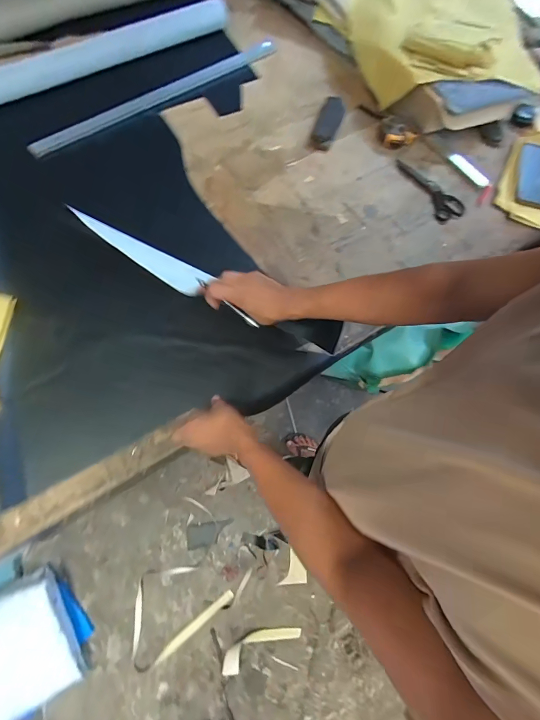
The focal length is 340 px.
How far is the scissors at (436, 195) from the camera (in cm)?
81.9
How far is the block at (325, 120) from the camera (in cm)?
84.2
